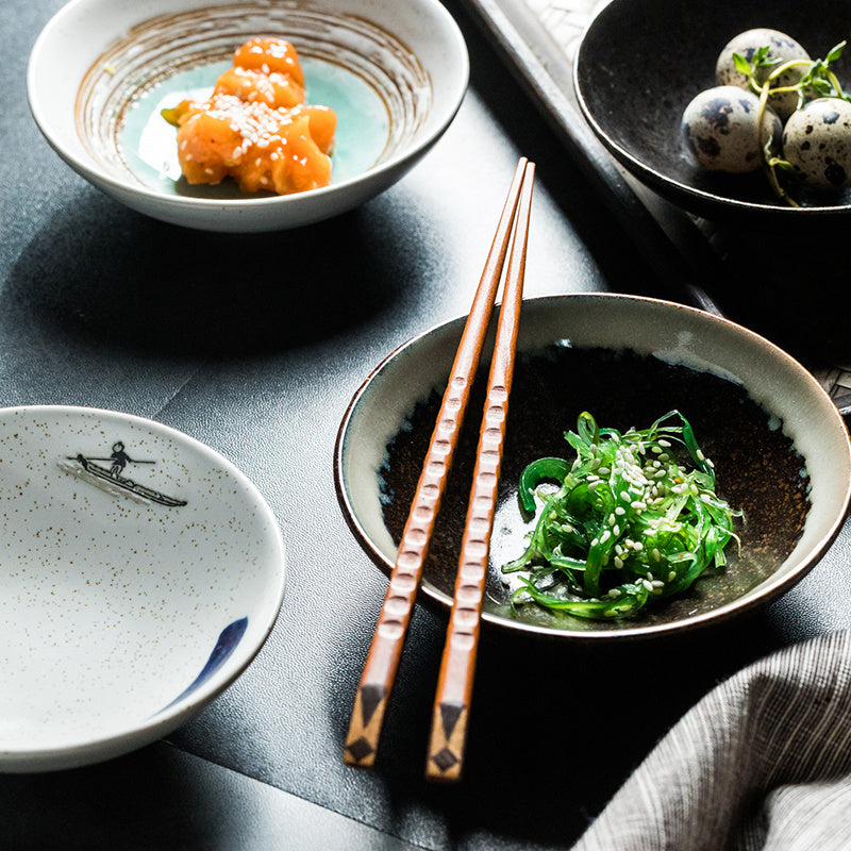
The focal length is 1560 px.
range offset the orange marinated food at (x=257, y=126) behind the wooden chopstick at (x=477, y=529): 15.8 cm.
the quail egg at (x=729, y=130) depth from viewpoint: 50.7 cm.
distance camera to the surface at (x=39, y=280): 52.6 cm.
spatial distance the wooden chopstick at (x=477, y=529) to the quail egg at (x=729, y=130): 20.3 cm.
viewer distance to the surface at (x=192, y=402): 48.4 cm.
